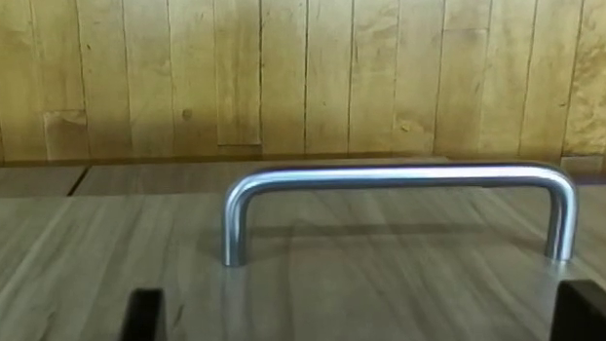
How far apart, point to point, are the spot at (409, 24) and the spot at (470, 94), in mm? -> ~122 mm
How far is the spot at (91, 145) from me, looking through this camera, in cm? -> ~92.2 cm
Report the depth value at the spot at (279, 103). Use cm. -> ~94.0 cm
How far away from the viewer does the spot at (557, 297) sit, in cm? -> ~16.3 cm
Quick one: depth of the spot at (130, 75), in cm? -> ~90.9 cm
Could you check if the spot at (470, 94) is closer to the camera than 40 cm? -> no
